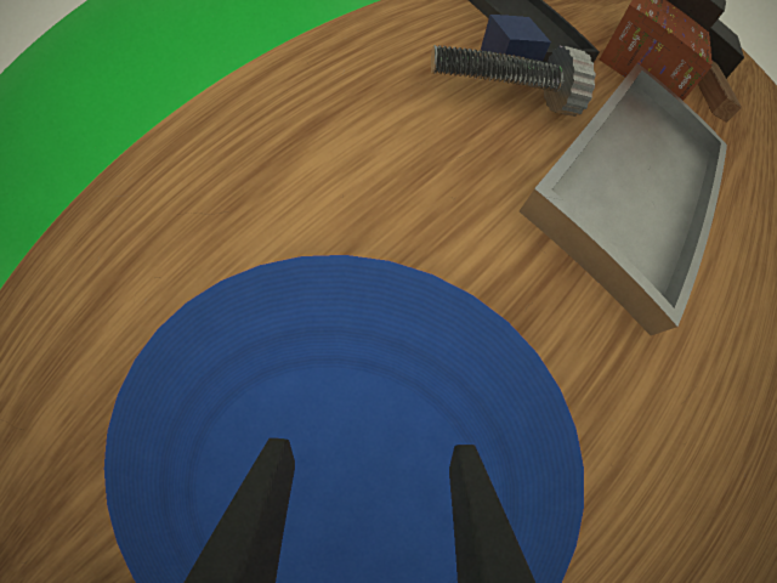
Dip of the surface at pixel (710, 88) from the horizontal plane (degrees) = 90
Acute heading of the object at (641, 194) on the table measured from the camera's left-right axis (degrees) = 47
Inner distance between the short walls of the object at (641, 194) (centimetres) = 19
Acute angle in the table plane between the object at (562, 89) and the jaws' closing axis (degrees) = 0
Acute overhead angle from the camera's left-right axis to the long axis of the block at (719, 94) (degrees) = 80
